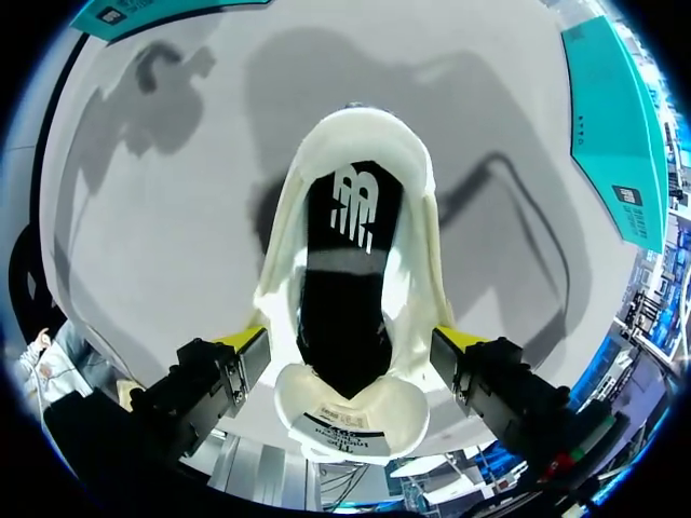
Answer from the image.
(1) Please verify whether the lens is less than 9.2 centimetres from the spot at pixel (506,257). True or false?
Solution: false
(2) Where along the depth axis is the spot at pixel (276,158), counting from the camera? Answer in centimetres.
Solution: 17.1 centimetres
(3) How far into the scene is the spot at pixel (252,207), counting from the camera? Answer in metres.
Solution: 0.180 metres
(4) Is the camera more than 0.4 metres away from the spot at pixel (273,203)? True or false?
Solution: false
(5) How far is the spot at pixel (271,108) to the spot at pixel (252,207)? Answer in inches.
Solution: 3.5 inches
